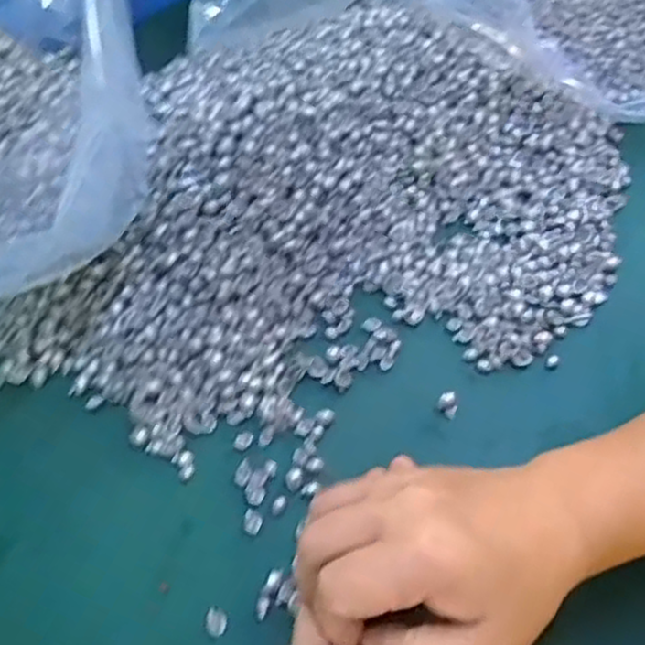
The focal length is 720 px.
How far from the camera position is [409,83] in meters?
0.498

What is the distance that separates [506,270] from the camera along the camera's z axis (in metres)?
0.470

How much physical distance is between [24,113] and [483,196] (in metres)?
0.307

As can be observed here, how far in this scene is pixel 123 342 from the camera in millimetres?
452

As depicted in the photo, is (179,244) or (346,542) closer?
(346,542)

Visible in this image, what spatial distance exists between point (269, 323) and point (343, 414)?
0.077 metres

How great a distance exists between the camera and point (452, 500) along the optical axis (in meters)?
0.301

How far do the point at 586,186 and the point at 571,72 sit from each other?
3.67 inches

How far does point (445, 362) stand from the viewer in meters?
0.448

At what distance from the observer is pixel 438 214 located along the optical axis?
0.500 m

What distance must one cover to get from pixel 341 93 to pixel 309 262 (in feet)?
0.396

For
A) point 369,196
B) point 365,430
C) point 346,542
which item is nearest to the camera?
point 346,542

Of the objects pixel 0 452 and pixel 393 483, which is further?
pixel 0 452

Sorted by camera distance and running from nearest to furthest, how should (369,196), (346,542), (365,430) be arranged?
(346,542) < (365,430) < (369,196)

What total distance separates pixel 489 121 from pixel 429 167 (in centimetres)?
6.4

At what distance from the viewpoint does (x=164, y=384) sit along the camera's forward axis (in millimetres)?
445

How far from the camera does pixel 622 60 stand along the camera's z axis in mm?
522

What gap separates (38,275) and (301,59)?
22.9cm

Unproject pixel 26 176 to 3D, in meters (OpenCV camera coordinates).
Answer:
(-0.174, -0.087, 0.431)

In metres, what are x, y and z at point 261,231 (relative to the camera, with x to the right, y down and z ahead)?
(-0.040, -0.061, 0.473)

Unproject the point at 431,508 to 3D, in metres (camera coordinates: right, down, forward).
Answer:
(0.044, 0.074, 0.294)

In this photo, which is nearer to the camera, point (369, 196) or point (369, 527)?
point (369, 527)

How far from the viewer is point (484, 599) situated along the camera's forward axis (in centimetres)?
28.1
